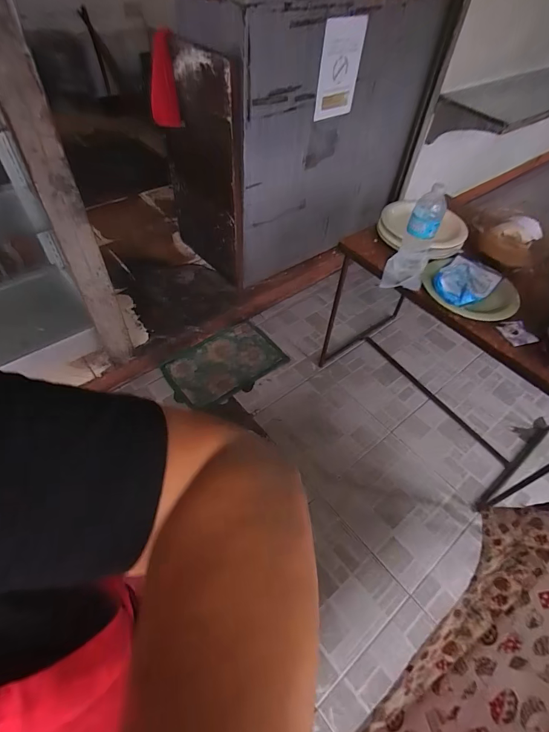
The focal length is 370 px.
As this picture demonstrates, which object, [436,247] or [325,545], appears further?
[325,545]

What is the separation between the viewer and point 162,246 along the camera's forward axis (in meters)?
1.915

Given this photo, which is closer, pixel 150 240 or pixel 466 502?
pixel 466 502

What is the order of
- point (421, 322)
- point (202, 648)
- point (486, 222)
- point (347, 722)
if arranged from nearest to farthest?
point (202, 648)
point (347, 722)
point (486, 222)
point (421, 322)

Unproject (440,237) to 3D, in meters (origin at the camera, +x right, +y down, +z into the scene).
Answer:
(0.502, -0.389, 1.122)

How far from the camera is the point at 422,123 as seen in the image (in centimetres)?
177.9

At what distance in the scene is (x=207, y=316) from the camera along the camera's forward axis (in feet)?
5.499

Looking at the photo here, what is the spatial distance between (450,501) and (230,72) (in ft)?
5.109

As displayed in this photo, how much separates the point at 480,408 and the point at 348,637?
1.006 m

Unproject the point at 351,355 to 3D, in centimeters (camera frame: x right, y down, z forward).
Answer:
(35.2, -4.8, 169.2)

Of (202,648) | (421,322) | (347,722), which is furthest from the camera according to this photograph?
(421,322)

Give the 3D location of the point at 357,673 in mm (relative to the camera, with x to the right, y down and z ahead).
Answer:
(225, 830, 1003)

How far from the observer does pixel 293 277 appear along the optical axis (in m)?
1.869

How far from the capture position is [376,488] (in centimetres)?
130.8

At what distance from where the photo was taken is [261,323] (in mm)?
1804

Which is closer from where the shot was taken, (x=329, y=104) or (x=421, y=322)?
(x=329, y=104)

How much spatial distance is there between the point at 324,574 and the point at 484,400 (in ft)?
3.222

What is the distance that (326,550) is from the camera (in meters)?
1.197

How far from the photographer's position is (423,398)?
1.563 m

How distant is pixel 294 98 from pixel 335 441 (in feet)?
4.073

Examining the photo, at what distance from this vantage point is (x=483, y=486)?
1338 millimetres

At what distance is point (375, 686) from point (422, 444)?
30.29 inches

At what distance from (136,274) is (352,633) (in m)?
1.697
